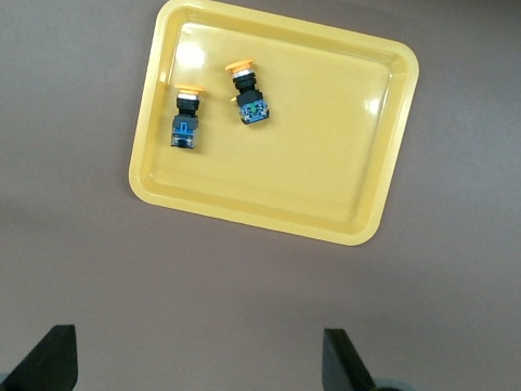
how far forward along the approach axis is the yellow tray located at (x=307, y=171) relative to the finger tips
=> 16 in
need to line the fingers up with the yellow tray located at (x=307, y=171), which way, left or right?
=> right
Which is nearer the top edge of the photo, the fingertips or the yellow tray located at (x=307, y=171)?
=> the yellow tray located at (x=307, y=171)
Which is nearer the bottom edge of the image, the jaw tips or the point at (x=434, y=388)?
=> the point at (x=434, y=388)
